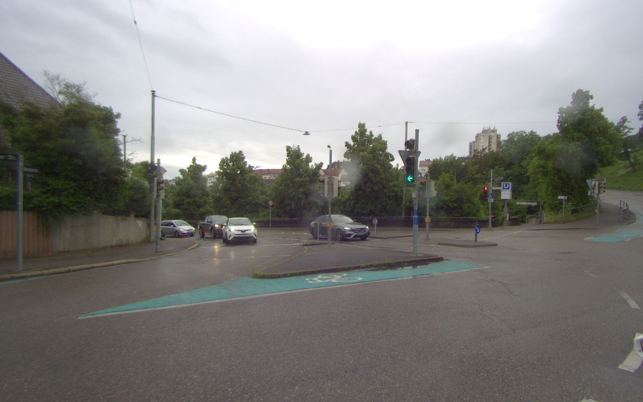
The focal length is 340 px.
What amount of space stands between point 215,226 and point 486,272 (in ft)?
72.1

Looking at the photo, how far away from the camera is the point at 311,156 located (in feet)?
135

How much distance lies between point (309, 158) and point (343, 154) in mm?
6483

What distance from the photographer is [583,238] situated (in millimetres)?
15931

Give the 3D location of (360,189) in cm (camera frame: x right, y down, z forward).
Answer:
(419, -118, 3579)

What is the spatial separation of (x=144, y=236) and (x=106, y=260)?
1050cm

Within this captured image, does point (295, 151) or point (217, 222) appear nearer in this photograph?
point (217, 222)

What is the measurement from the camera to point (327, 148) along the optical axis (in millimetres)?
15314

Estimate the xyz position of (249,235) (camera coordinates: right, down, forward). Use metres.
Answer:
(-4.20, 1.98, 19.83)

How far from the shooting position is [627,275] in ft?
25.2

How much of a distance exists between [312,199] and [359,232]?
64.6ft

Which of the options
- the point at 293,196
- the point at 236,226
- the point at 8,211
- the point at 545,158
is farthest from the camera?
the point at 293,196

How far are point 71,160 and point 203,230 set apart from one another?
54.4 ft

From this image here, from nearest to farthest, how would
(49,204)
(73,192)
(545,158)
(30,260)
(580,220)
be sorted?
(30,260), (49,204), (73,192), (580,220), (545,158)

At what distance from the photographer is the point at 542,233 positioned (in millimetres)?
18967

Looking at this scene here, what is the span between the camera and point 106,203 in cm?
1590

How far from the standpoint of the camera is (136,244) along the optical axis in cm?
1683

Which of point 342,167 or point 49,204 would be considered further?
point 342,167

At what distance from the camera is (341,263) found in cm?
890

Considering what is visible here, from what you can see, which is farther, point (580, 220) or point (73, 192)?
point (580, 220)

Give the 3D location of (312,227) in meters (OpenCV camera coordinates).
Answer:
(-0.48, 1.30, 17.57)

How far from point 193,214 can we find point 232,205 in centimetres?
785

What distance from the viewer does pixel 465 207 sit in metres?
28.5
